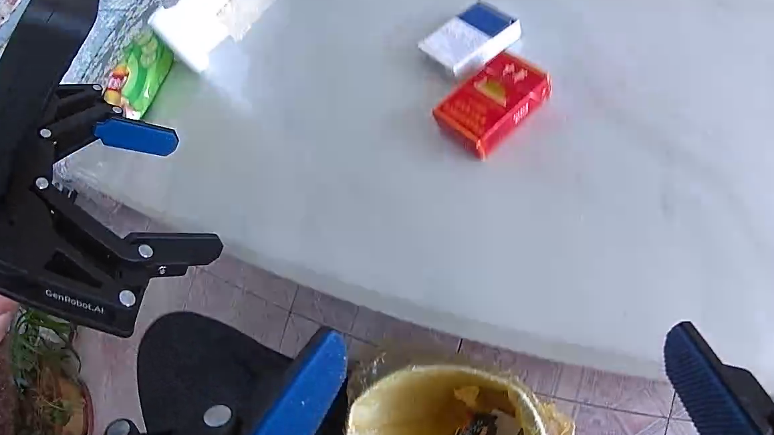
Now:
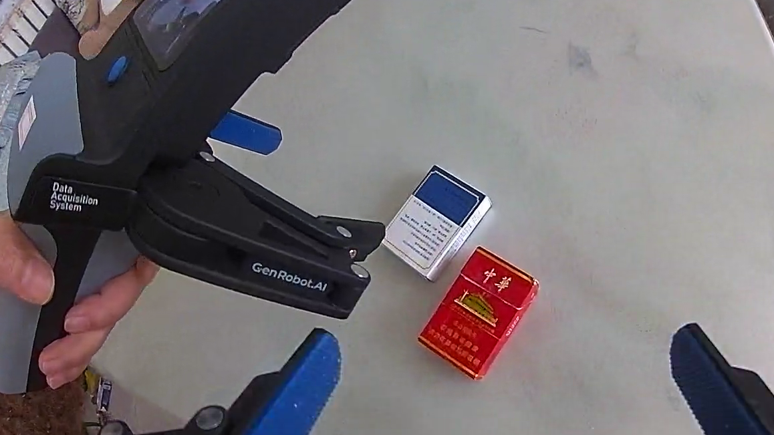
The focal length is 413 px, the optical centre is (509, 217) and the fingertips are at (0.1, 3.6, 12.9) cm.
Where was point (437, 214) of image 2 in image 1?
[473, 29]
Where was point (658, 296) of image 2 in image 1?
[666, 125]
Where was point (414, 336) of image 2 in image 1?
[430, 110]
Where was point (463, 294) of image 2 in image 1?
[482, 79]
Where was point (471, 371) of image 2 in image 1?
[476, 138]
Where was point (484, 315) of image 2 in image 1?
[497, 96]
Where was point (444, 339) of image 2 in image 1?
[457, 112]
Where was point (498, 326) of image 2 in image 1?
[508, 105]
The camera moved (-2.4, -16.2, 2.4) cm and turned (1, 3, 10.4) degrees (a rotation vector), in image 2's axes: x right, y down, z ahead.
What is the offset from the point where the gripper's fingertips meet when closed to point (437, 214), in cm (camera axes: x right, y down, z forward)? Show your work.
In image 1: (473, 29)
Lens distortion: too large to triangulate
Depth by eye ~ 34.4 cm
Right of the camera = (x - centre x) * depth / focal length = (437 - 509) * 34.4 / 413 = -6.0 cm
Down from the camera = (y - centre y) * depth / focal length = (214 - 217) * 34.4 / 413 = -0.2 cm
Offset = (right, down, depth) - fingertips = (-6.0, -0.2, 34.4) - (0.1, 3.6, 12.9) = (-6.1, -3.8, 21.5) cm
Between the fingers? no
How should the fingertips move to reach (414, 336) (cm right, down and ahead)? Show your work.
In image 1: (430, 110)
Lens distortion: small
Corrected for the turn = (430, 110) rotated by (-1, -3, -10.4) degrees = (390, 134)
Shift in y = 134 - 336 = -202 px
Pixels from centre = 134 - 217 = -83 px
Depth = (focal length * move down - pixels from centre * move ahead) / shift = (413 * (-16.2) - (-83) * 2.4) / (-202) = (-6690.6 - (-199.2)) / (-202) = -6491.4 / (-202) = 32.1 cm
Right of the camera ~ -7.8 cm
Down from the camera ~ 9.8 cm
Offset = (right, down, depth) - fingertips = (-7.8, 9.8, 32.1) - (0.1, 3.6, 12.9) = (-7.9, 6.2, 19.2) cm
Between the fingers? no
